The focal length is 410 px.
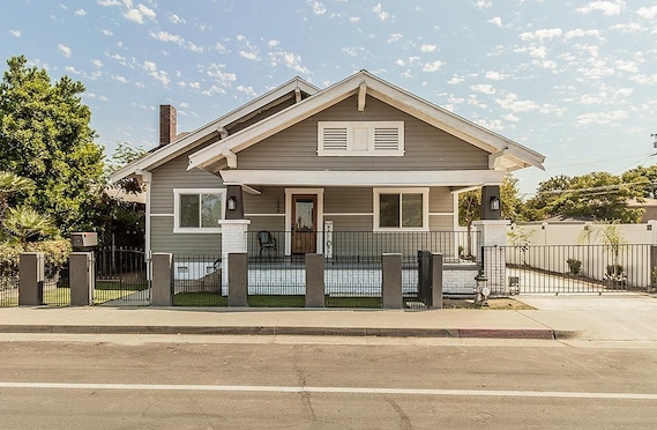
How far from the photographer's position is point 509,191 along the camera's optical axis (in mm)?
24475

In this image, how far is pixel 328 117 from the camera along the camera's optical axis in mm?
12160

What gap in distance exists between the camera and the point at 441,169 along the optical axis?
12.0 m

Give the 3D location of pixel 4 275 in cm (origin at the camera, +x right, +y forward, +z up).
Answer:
(-884, 1124, -165)

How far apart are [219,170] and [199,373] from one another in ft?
24.5

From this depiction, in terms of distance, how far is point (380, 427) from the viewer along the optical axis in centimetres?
431

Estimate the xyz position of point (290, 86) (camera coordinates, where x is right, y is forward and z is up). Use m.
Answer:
(-1.40, 15.20, 4.74)

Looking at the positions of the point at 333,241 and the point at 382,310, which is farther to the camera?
the point at 333,241

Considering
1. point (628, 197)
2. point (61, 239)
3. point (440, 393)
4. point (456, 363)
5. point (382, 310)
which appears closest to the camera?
point (440, 393)

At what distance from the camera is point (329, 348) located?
23.8 feet

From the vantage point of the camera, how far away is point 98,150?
16394 millimetres

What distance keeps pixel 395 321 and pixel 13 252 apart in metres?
10.7

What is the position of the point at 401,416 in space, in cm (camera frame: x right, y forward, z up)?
(80, 456, -221)

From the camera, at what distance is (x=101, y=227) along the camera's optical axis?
16642 millimetres

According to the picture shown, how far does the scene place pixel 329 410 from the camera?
4.68 meters

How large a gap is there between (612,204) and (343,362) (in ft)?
134

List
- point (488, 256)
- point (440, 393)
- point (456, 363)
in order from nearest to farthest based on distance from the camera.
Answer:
point (440, 393)
point (456, 363)
point (488, 256)

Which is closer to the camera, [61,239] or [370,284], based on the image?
[370,284]

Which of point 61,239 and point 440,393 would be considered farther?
point 61,239

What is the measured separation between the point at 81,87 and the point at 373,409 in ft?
55.6

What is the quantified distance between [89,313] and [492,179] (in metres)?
10.7

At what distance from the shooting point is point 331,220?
1503 cm

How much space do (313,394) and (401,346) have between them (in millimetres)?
2698
